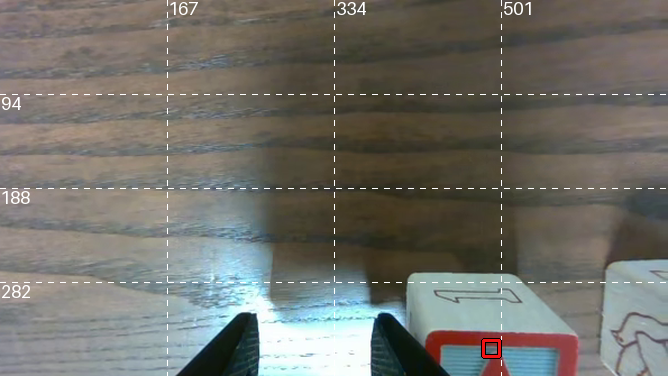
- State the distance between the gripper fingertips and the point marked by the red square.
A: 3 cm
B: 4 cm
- B
